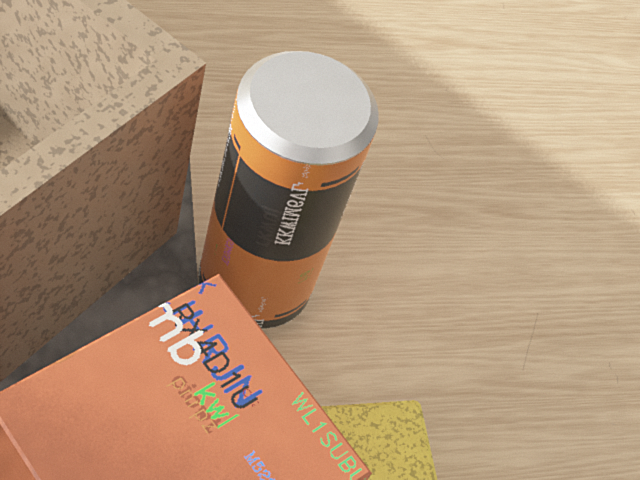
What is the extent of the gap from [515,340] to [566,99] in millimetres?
165

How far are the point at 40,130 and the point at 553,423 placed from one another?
10.77 inches

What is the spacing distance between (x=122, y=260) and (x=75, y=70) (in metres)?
0.085

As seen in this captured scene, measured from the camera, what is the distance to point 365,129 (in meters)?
0.393

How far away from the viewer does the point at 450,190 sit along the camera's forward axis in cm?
56.0

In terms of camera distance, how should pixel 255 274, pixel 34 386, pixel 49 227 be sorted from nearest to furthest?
pixel 34 386 → pixel 49 227 → pixel 255 274

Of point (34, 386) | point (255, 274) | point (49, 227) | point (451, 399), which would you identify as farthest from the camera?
point (451, 399)

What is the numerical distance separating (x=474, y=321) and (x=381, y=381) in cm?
5.9

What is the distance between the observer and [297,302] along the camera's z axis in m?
0.479

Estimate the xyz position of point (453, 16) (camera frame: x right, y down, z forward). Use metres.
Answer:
(0.078, -0.130, 0.631)

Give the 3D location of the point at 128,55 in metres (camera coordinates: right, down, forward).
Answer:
(-0.074, -0.071, 0.418)

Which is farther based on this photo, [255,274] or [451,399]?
[451,399]

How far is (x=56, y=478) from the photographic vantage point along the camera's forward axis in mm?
258

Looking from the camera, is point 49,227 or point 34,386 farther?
point 49,227

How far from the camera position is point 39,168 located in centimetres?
37.2

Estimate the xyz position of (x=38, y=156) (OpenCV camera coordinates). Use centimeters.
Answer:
(-9.7, -2.9, 37.4)

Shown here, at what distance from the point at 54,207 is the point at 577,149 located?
12.43 inches

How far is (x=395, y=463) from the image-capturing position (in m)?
0.428

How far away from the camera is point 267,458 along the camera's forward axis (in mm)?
271

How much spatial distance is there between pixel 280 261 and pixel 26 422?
7.38 inches

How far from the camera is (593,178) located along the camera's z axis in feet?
1.919

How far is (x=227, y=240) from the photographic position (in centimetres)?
44.2

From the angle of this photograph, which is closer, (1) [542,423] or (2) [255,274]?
(2) [255,274]
